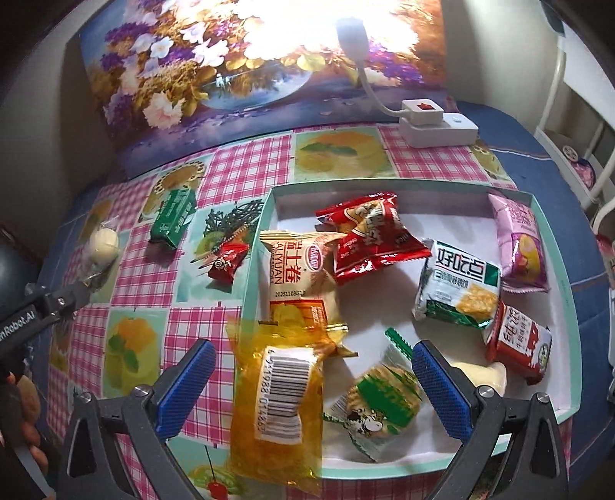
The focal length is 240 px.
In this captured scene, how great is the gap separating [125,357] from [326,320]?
232 millimetres

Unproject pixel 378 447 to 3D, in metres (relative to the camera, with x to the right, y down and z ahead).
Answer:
(0.044, 0.117, 0.121)

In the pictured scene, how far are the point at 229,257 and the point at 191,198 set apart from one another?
0.11m

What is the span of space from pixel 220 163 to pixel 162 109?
0.528 ft

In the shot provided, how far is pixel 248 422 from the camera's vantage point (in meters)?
0.10

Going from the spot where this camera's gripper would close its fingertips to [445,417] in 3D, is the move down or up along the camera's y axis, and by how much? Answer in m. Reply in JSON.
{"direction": "down", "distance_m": 0.019}

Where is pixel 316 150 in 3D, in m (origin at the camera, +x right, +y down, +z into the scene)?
(0.007, -0.153, 0.274)

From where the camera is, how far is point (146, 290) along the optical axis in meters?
0.23

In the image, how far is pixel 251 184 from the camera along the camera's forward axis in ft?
0.87

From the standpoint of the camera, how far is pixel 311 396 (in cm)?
10.5

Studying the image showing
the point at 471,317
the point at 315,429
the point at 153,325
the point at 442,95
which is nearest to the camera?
the point at 315,429

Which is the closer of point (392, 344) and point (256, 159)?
point (392, 344)

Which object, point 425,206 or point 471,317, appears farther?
point 425,206

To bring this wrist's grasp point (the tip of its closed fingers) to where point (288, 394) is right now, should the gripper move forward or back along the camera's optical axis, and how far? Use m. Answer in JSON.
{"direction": "back", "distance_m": 0.029}

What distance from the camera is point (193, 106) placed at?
267 millimetres

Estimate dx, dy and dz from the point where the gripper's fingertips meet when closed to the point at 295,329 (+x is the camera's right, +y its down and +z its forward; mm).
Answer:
(-11, -2, 7)

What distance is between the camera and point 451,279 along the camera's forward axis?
15.0 cm

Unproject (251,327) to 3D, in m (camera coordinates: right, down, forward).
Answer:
(-0.036, 0.034, 0.137)

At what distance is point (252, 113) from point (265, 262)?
9.71 inches

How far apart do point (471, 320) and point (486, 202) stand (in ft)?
0.44

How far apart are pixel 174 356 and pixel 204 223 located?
5.95 inches

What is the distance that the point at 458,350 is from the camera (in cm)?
15.0

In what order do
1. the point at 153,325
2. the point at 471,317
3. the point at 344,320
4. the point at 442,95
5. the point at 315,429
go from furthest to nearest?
the point at 442,95, the point at 153,325, the point at 344,320, the point at 471,317, the point at 315,429

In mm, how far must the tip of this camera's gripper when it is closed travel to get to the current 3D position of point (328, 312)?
30

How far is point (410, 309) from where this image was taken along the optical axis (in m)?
0.17

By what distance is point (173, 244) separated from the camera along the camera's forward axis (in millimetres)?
225

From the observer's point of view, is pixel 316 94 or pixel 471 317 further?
pixel 316 94
